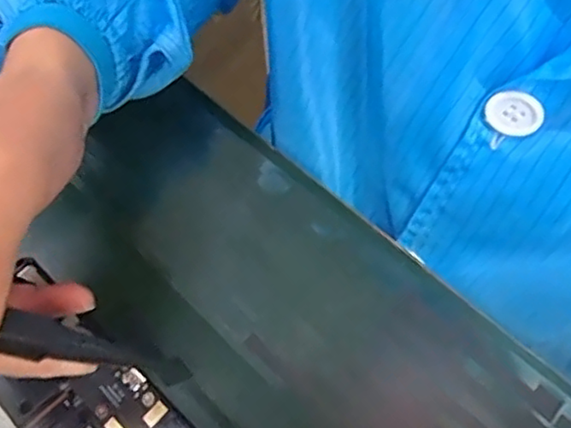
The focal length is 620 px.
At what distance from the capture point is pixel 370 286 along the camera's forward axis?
1.084 feet

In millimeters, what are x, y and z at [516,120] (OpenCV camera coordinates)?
(87, -37, 246)

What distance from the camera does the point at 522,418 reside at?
0.915 feet

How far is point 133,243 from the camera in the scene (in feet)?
1.14

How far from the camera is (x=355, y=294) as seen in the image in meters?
0.33

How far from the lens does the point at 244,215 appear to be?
35.9 cm

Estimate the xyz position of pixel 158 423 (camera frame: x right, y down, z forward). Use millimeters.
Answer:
(-49, 77, 246)

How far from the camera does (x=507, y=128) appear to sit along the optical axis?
250 mm

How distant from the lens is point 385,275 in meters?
0.33

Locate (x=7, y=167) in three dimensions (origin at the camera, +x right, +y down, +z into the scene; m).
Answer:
(-0.086, -0.014, 0.184)

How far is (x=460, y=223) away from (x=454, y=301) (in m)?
0.04

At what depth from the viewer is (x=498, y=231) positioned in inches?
10.99

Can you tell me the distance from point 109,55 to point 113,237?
0.12 metres

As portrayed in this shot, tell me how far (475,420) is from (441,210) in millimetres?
86

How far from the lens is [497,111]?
0.25m
